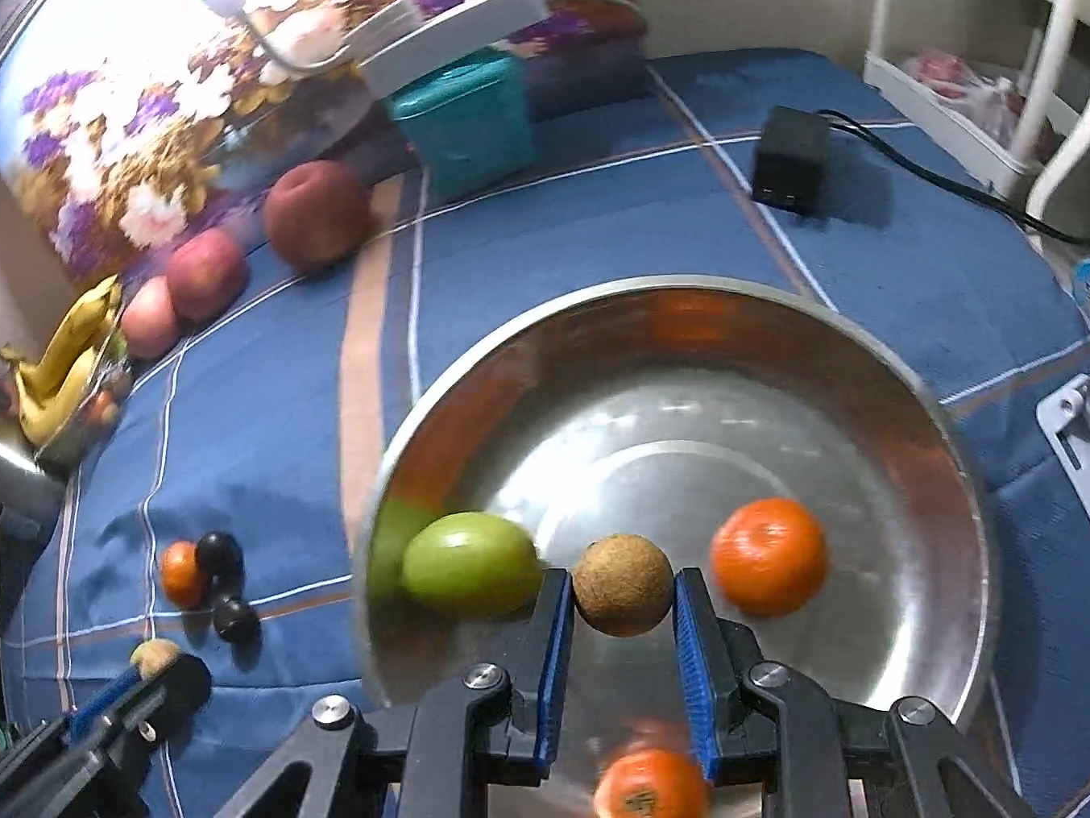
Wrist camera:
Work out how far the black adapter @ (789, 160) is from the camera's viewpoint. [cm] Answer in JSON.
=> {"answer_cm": 22.0}
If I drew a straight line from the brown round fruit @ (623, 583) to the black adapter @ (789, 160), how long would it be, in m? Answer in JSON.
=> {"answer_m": 0.236}
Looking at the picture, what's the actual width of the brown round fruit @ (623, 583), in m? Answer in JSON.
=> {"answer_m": 0.024}
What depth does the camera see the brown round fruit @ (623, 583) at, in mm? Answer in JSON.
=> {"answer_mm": 110}
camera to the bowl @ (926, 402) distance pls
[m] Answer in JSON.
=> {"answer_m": 0.161}
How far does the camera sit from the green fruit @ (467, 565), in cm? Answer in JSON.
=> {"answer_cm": 16.0}
